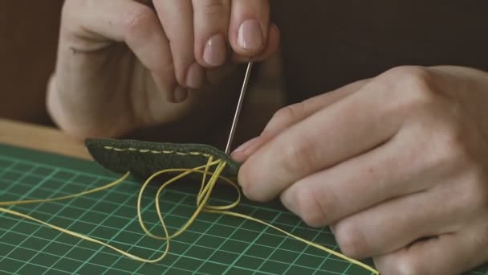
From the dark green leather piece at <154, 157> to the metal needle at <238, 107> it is 41mm.
